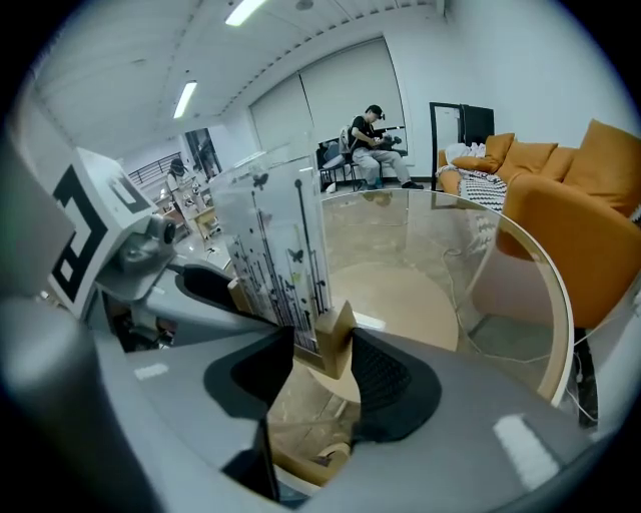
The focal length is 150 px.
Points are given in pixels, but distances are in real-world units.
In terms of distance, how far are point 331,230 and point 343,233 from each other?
0.142 feet

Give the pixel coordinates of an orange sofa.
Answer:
[590,211]

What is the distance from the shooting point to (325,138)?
2497 mm

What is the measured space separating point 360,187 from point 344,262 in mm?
2019

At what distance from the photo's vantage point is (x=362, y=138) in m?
1.658

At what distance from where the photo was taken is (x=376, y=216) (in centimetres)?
48.2

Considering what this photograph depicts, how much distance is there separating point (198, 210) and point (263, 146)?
2.593 metres

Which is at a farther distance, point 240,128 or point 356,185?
point 240,128

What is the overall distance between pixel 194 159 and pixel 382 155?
25.411 ft

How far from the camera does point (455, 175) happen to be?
79.5 cm

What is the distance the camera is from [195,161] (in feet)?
16.215

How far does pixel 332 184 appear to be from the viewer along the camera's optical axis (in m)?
2.410

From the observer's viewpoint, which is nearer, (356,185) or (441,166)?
(441,166)

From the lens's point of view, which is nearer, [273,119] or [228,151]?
[273,119]

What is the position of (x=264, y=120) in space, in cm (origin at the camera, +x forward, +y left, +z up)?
(275.9, 135.0, 315.6)

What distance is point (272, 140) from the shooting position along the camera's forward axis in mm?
3036

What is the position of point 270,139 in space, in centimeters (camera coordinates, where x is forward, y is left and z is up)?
(303.9, 123.4, 276.3)

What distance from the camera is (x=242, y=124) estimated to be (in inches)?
114.57
